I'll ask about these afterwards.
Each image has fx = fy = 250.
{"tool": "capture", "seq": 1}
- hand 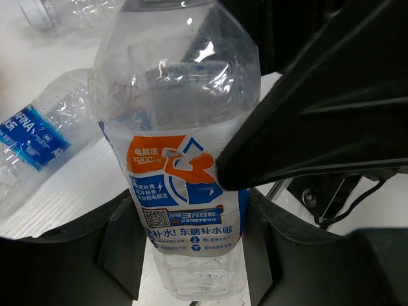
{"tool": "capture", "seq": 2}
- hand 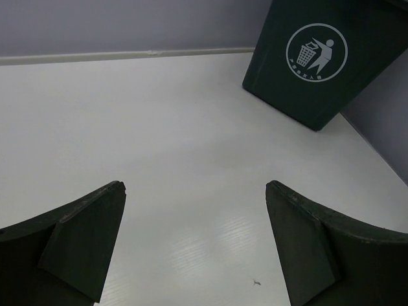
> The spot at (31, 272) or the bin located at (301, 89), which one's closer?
the spot at (31, 272)
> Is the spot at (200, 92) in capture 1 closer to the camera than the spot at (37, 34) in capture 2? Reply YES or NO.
YES
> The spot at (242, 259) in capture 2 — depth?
around 441 millimetres
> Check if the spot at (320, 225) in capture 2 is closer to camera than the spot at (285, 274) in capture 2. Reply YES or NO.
YES
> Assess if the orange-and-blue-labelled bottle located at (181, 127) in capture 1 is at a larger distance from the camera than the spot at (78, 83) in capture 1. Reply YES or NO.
NO
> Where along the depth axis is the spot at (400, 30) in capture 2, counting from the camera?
around 450 millimetres
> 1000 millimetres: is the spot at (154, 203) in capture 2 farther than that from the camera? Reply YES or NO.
NO
